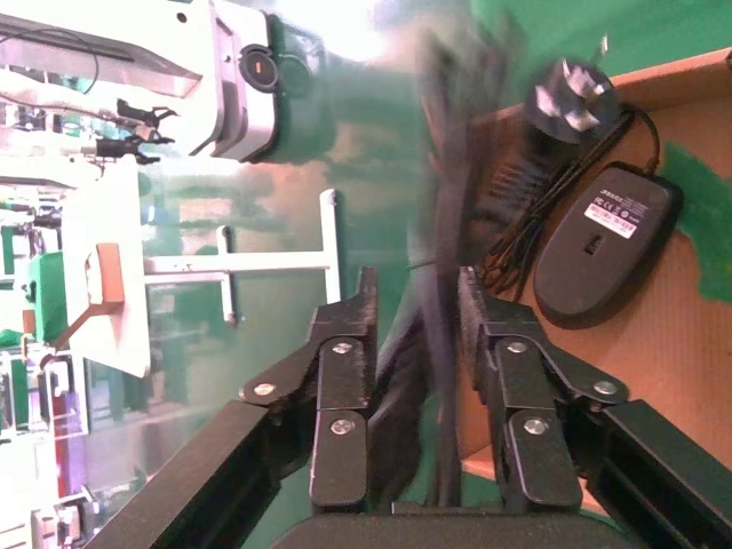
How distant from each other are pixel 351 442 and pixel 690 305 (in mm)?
283

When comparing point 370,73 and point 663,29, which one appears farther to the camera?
point 370,73

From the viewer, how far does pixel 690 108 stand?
28.4cm

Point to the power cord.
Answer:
[450,217]

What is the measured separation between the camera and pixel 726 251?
27.4 centimetres

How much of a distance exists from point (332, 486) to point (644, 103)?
306 millimetres

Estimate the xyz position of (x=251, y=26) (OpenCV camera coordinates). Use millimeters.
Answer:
(-139, -300, 611)

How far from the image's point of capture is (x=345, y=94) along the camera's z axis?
1.763 feet

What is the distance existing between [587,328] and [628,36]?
0.193 metres

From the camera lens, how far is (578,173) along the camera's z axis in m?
0.330

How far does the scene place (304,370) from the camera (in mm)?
111

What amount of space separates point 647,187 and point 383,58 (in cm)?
29.6

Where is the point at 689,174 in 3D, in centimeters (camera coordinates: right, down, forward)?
(19.3, -6.0, 28.7)

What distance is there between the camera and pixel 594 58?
327 mm

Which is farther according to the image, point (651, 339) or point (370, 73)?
point (370, 73)

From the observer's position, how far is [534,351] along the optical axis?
11.5 centimetres

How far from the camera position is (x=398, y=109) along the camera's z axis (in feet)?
1.569
